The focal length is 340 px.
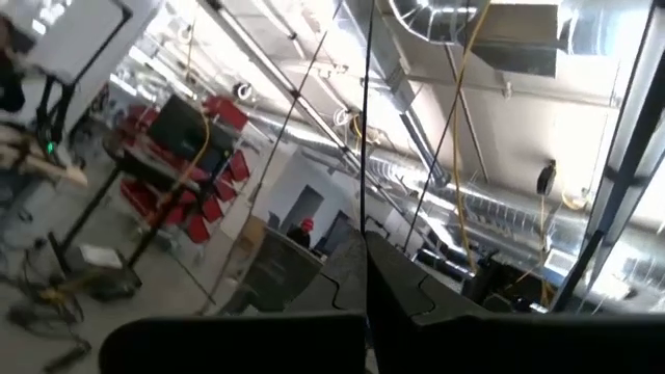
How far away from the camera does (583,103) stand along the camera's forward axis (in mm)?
2489

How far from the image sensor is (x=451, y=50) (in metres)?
2.819

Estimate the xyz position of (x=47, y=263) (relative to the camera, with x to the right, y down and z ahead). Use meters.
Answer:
(-1.957, 0.497, 2.258)

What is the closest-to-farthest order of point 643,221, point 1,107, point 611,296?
point 1,107
point 643,221
point 611,296

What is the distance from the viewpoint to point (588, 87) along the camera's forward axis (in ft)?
7.778

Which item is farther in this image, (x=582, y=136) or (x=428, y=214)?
(x=428, y=214)

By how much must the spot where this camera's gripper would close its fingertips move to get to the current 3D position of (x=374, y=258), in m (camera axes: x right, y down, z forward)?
(0.000, -0.002, -0.026)

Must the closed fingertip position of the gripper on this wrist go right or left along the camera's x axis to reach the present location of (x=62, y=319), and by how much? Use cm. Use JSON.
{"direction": "left", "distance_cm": 155.3}

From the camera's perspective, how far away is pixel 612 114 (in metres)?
2.438

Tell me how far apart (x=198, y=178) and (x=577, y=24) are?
2519 mm

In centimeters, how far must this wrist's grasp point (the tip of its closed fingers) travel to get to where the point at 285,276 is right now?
163.6

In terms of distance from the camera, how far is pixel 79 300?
2121mm

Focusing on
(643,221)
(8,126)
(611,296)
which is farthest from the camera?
(611,296)

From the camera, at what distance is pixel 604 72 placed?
86.73 inches

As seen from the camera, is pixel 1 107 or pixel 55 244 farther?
pixel 55 244

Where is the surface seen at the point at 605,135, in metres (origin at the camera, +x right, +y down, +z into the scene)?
(2.136, -0.433, 2.629)

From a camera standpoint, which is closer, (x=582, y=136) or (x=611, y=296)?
(x=582, y=136)

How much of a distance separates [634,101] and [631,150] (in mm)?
350

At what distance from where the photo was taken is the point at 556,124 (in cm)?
281.6

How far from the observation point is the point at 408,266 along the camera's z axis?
0.255 ft

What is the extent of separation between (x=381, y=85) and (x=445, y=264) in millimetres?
2470

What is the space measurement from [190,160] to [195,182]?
21.3 centimetres

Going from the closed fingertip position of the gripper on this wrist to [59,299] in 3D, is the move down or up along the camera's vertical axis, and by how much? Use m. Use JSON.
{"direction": "down", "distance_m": 0.643}

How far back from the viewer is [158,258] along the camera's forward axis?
3483 millimetres

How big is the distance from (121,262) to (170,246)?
130.3 cm

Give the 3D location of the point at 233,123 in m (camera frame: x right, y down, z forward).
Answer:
(-1.134, -0.748, 3.736)

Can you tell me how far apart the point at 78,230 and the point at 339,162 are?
121.12 inches
